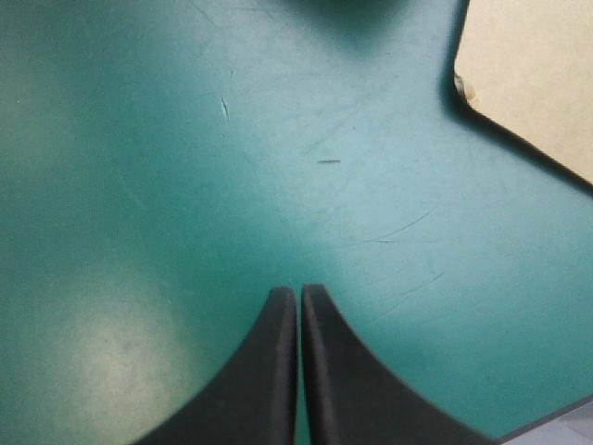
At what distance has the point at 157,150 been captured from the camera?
0.202 metres

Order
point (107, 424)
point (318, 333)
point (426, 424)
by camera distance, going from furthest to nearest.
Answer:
point (107, 424) → point (318, 333) → point (426, 424)

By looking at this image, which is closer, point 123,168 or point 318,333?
point 318,333

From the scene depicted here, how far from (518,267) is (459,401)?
60 mm

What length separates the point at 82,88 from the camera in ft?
0.676

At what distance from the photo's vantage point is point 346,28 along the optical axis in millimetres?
206

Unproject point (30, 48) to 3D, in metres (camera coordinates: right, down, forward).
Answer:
(-0.118, -0.068, 0.209)

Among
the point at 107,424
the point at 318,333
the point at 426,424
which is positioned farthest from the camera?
the point at 107,424

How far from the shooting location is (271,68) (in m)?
0.205

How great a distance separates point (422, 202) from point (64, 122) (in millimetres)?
160

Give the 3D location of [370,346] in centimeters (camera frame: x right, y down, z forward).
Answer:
(3.2, 6.1, 19.0)

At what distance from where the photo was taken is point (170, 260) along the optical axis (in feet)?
0.644

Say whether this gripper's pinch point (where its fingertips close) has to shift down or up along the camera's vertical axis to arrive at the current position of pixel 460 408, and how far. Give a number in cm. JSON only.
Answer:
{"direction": "down", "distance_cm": 5.3}

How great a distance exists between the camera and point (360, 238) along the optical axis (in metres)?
0.195

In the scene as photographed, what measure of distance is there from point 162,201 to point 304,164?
6.4 centimetres

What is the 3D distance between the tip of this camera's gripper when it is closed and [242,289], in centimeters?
7.8

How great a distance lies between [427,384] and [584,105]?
0.135 metres

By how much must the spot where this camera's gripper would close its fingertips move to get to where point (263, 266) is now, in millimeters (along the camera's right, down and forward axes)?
(-14, -3, 75)

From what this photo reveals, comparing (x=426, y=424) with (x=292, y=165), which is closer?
(x=426, y=424)

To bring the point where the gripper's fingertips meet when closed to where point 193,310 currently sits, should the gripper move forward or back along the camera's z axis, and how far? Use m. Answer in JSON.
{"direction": "forward", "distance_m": 0.074}

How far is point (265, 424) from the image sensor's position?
62 millimetres

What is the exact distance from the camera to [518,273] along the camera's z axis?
0.192 meters

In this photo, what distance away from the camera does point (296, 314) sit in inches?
3.97

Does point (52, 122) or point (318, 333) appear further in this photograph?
point (52, 122)

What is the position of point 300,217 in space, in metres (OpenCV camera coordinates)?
(0.003, 0.008, 0.197)

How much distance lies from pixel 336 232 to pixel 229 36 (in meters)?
0.100

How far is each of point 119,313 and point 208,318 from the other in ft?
0.123
